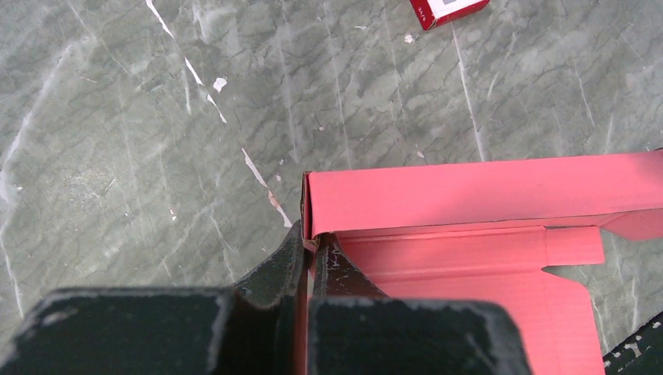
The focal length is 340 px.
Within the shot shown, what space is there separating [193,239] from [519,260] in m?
0.175

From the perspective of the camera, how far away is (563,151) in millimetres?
204

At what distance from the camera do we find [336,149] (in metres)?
0.189

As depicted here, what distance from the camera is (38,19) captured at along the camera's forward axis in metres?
0.175

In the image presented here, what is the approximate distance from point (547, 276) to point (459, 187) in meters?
0.112

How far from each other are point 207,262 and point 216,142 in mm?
65

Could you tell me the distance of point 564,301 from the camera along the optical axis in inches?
6.91

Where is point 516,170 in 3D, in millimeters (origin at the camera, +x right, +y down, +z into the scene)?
(62, -6, 112)

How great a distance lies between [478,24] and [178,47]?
174 mm

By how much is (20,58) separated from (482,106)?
253mm

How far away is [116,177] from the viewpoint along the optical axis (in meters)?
0.176

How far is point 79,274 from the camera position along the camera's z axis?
6.75 inches

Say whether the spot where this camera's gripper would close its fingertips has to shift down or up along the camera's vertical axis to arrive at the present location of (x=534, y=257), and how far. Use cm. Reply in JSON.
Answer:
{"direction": "down", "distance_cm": 1.9}

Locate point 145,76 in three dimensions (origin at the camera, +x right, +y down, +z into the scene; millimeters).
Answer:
(-100, -61, 180)

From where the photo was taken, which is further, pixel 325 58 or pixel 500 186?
pixel 325 58

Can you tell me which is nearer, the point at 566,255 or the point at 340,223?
the point at 340,223

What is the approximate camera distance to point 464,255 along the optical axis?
18.0 centimetres

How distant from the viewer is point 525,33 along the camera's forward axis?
206 millimetres

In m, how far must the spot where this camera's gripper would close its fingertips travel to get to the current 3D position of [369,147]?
0.065

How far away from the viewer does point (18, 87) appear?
0.172 metres

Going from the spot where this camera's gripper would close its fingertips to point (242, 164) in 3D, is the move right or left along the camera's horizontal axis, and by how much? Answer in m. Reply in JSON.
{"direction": "left", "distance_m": 0.042}

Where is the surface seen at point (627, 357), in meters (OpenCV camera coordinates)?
(0.179, 0.101, 0.202)

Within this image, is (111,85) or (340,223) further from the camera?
(111,85)

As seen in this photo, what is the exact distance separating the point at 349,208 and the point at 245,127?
0.101 metres

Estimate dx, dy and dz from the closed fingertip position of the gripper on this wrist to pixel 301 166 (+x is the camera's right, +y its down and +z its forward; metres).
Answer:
(-0.010, -0.030, 0.037)
